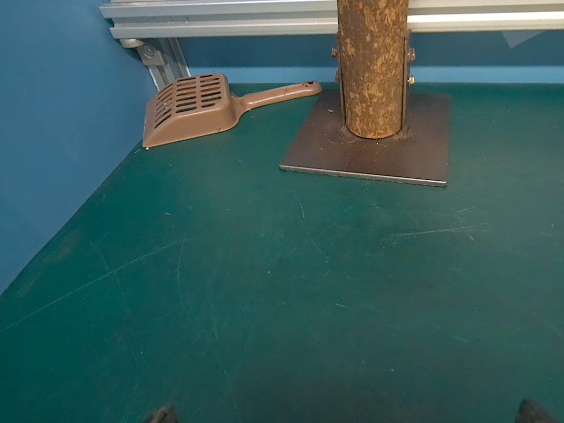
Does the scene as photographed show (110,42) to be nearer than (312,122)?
No

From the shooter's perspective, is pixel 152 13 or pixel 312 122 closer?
pixel 312 122

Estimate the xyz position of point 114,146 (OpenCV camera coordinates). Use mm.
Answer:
(-181, -69, 420)

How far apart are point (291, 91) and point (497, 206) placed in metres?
0.252

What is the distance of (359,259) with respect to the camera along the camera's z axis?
0.738 feet

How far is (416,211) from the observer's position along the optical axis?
240 millimetres

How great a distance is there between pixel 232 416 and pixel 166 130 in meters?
0.264

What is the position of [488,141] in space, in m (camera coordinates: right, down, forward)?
(0.190, -0.061, 0.277)

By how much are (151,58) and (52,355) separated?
0.321 metres

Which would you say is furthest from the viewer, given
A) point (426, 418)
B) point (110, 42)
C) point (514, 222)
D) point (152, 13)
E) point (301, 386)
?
point (110, 42)

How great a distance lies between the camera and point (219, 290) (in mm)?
236

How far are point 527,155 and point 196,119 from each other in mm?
313

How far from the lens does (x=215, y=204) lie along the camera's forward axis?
0.964 feet

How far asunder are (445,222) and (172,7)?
1.111 feet

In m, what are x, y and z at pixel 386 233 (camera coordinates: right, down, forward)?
(0.077, 0.016, 0.234)

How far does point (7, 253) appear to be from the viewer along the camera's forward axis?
327 millimetres

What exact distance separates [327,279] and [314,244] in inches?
1.17

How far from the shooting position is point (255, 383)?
0.189 meters

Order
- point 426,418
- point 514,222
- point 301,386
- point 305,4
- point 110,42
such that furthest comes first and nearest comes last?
point 110,42, point 305,4, point 514,222, point 301,386, point 426,418

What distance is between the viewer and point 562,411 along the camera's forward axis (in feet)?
0.457

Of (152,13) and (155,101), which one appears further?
(155,101)

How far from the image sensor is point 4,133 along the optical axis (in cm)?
31.9

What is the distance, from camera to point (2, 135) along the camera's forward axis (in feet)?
1.040
